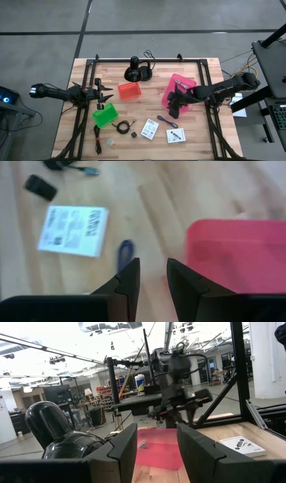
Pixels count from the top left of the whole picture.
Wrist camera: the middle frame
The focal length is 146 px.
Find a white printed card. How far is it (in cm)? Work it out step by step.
Pixel: (73, 230)
Endpoints: (70, 253), (76, 206)
Size in pixels = sqrt((76 - 70)^2 + (253 - 206)^2) = 47 px
True size: about 8.4 cm
Depth = focal length * true size / size in pixels = 146 * 8.4 / 47 = 26.1 cm
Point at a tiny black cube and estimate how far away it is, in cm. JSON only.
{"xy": [40, 186], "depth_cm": 26.1}
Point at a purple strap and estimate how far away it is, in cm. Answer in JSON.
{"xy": [126, 252], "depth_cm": 23.5}
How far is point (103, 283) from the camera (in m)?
0.235
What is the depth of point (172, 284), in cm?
9.0
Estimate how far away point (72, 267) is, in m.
0.253
